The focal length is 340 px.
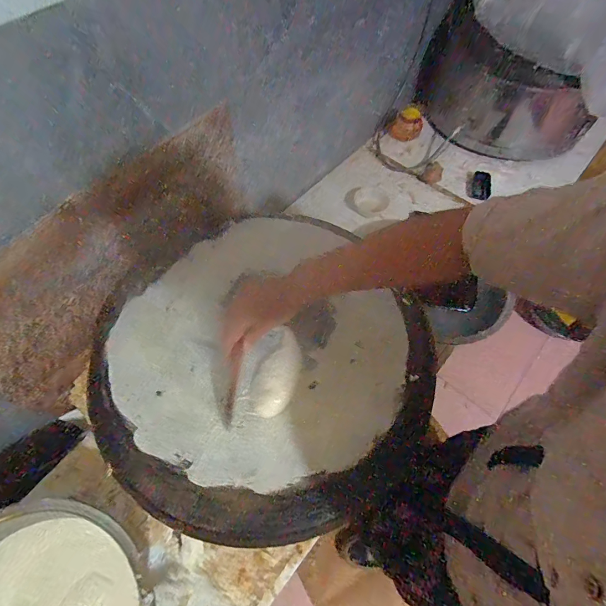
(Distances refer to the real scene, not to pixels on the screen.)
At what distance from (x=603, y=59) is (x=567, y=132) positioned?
0.247 meters

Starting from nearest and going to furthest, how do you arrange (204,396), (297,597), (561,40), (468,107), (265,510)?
(265,510) → (204,396) → (561,40) → (468,107) → (297,597)

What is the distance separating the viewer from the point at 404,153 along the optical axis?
100.8cm

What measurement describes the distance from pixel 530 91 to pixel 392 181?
0.357 m

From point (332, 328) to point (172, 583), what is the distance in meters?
0.533

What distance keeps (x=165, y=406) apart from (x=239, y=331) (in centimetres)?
14.8

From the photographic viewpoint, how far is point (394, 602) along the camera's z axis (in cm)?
101.3

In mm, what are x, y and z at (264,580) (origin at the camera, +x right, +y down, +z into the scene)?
(-69, 495, 609)

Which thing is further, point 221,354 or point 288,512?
point 221,354

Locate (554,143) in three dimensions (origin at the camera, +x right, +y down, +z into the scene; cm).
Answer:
(68.4, -43.5, 93.2)

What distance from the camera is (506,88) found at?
0.790 meters

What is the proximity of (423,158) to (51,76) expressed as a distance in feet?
2.919

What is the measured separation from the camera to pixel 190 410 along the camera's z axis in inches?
19.14

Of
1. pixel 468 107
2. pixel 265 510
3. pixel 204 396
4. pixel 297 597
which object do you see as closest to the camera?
pixel 265 510

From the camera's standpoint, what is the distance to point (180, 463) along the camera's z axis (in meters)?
0.456

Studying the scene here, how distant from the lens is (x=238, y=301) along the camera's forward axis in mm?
555

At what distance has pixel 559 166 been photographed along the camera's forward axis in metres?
0.988

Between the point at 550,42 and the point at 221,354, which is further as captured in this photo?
the point at 550,42

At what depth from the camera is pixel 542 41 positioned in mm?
624

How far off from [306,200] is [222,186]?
1.063 ft

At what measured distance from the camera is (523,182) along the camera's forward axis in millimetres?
1009

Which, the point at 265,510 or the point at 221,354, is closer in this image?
the point at 265,510

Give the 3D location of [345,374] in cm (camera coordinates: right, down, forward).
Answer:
(6.6, 11.0, 52.4)
